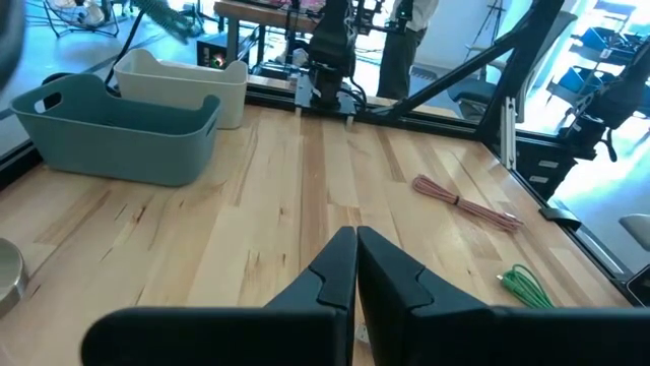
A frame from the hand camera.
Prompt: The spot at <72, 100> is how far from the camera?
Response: Approx. 44 cm.

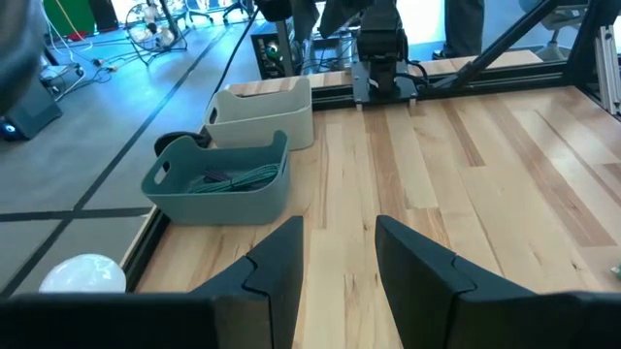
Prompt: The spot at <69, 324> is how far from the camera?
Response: Approx. 4 cm.

